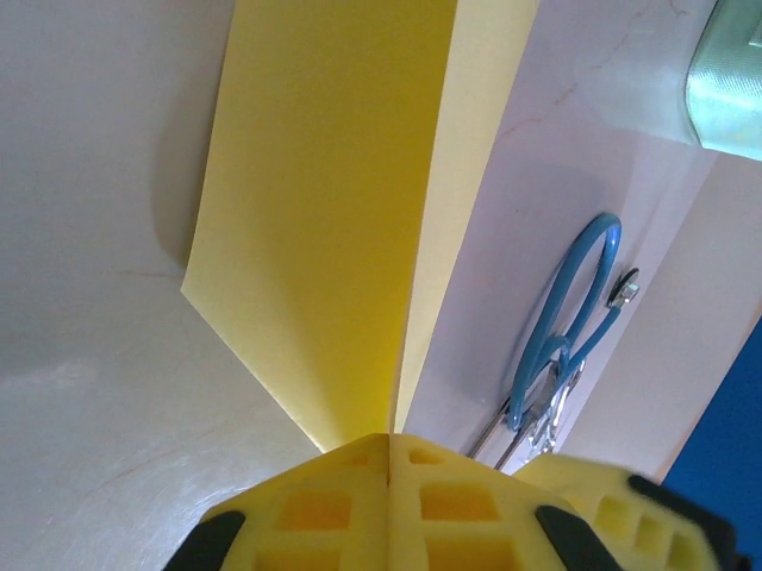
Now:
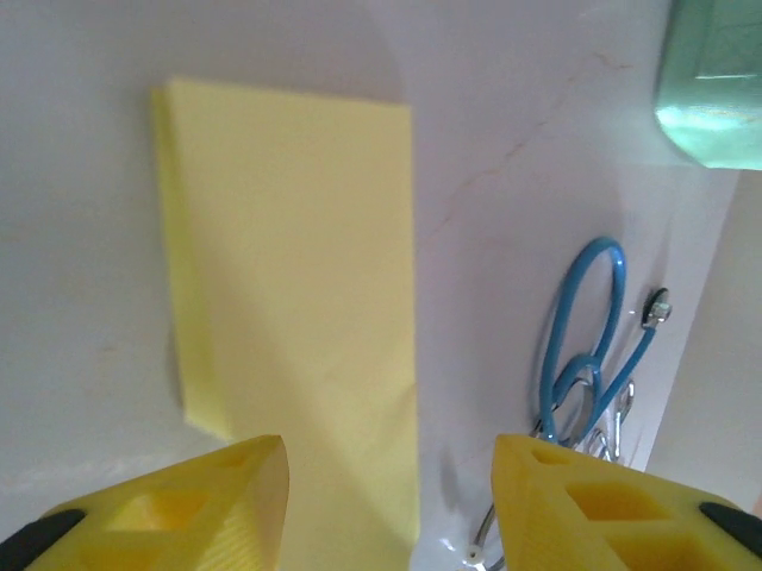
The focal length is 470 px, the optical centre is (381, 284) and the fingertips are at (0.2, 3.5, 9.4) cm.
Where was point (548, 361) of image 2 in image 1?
[532, 341]
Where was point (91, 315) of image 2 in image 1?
out of view
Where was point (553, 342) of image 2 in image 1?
[541, 323]
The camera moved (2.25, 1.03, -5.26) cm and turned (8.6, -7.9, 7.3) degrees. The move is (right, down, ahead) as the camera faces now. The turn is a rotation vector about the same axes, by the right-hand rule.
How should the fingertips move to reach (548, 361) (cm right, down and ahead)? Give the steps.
In image 1: (532, 341)
Lens distortion: small
Corrected for the turn = (532, 341) rotated by (-8.6, 7.9, -7.3) degrees = (624, 394)
Disparity in x = 624 - 548 = 76 px
Pixels from centre = 624 - 381 = 243 px
Depth = (focal length · move right - pixels from centre · move ahead) / disparity = (470 · 2.25 - 243 · (-5.26)) / 76 = (1057.5 - (-1278.18)) / 76 = 2335.68 / 76 = 30.7 cm
Right of the camera = (x - centre x) · depth / focal length = (548 - 381) · 30.7 / 470 = 10.9 cm
Down from the camera = (y - centre y) · depth / focal length = (361 - 284) · 30.7 / 470 = 5.0 cm
From the fingertips = (right, down, depth) - fingertips = (10.9, 5.0, 30.7) - (0.2, 3.5, 9.4) = (10.7, 1.5, 21.3) cm
Would closing now pinch that exact spot? no
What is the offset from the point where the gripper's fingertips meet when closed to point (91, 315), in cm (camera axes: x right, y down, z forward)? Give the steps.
In image 1: out of view, so can't triangulate
Depth by eye ≈ 12.2 cm
Right of the camera = (x - centre x) · depth / focal length = (91 - 381) · 12.2 / 470 = -7.5 cm
Down from the camera = (y - centre y) · depth / focal length = (315 - 284) · 12.2 / 470 = 0.8 cm
From the fingertips = (right, down, depth) - fingertips = (-7.5, 0.8, 12.2) - (0.2, 3.5, 9.4) = (-7.7, -2.7, 2.8) cm
Would closing now pinch that exact spot? no
